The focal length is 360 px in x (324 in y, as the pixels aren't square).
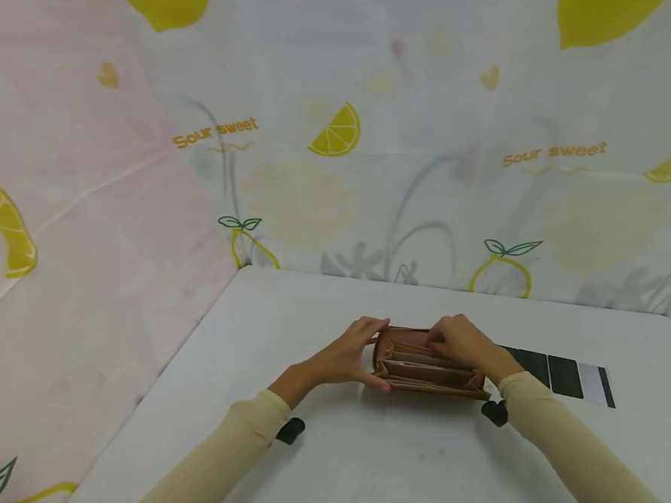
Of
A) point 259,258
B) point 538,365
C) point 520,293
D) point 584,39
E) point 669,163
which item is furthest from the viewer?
point 259,258

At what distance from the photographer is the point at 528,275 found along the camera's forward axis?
697 millimetres

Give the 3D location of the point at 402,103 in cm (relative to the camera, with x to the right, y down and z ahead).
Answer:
(10.5, -25.8, 54.0)

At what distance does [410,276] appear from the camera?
30.67 inches

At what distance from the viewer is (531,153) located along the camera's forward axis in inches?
21.14

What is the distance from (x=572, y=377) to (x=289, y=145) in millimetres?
681

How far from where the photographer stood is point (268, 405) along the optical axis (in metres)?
0.465

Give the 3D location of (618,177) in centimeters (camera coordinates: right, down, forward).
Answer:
(46.5, -13.6, 51.6)

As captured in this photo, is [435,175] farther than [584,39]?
Yes

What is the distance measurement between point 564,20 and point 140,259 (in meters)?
0.737

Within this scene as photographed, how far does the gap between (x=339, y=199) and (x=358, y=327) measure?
0.284 m

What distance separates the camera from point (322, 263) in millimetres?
819

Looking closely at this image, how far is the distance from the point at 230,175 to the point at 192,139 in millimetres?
94

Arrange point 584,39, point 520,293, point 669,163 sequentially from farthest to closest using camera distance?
1. point 520,293
2. point 669,163
3. point 584,39

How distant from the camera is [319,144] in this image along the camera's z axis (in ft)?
2.080

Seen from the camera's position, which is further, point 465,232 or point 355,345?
point 465,232

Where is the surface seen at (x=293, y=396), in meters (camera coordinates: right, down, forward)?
(-0.053, 0.214, 0.493)

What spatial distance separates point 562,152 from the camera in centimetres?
51.9

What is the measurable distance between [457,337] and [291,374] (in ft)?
0.798

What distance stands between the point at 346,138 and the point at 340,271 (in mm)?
340

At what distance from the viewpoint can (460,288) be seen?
0.757 m

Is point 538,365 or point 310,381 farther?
point 538,365

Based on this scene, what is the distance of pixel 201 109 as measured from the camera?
2.088ft
